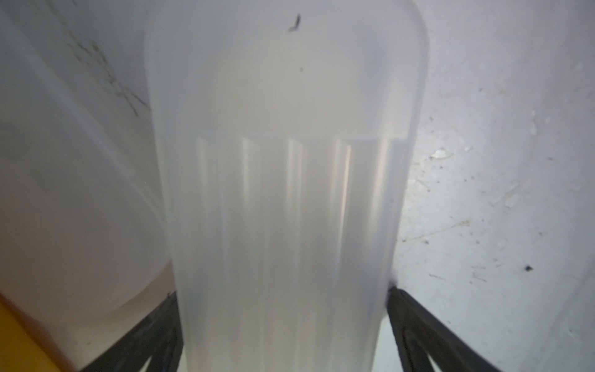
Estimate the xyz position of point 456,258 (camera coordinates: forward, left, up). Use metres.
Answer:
(0.088, -0.069, -0.030)

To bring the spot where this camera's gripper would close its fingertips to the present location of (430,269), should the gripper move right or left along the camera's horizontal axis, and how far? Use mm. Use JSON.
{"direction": "right", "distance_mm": 59}

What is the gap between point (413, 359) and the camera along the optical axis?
0.263ft

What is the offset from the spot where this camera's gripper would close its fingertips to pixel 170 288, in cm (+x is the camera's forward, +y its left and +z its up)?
(0.0, 5.6, 0.5)

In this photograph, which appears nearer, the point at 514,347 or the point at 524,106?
the point at 524,106

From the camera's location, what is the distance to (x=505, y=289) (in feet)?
0.302

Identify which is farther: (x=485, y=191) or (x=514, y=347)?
(x=514, y=347)

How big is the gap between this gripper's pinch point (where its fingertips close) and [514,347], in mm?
111

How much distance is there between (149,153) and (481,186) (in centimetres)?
12.6

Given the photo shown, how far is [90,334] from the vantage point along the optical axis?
103 mm

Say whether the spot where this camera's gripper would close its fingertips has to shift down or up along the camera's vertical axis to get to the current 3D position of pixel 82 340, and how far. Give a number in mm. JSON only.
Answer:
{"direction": "down", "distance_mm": 24}

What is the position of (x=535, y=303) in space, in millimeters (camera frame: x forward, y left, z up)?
(94, -110, -51)

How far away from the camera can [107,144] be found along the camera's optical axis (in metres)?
0.078

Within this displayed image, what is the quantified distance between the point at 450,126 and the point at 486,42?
0.083 ft

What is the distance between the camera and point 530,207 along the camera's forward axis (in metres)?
0.082

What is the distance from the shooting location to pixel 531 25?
0.215 ft

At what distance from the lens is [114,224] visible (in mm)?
86

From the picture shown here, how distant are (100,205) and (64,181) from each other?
1.5cm

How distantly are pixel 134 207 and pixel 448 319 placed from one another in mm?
146

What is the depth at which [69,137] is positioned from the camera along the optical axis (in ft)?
0.254

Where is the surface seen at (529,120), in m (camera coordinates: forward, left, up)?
(0.073, -0.083, 0.021)

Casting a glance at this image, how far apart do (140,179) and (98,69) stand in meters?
0.037

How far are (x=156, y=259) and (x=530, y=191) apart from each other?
0.504 ft

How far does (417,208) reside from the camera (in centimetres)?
8.2

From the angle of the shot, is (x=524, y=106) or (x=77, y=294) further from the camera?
(x=77, y=294)
